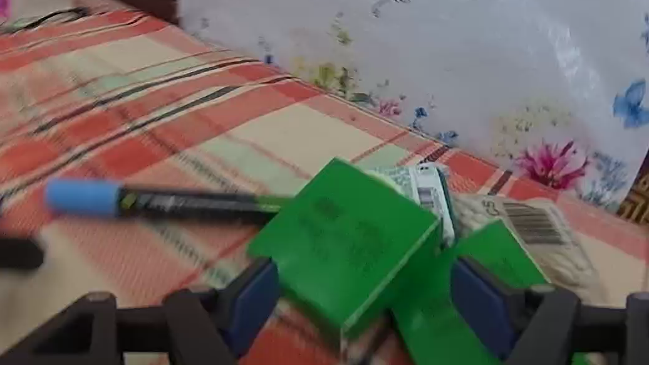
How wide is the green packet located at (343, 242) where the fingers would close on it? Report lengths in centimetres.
6.1cm
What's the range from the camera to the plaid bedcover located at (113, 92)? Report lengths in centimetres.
30.1cm
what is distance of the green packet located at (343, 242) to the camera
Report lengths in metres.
0.185m
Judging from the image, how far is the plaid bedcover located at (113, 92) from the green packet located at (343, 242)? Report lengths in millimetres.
227mm
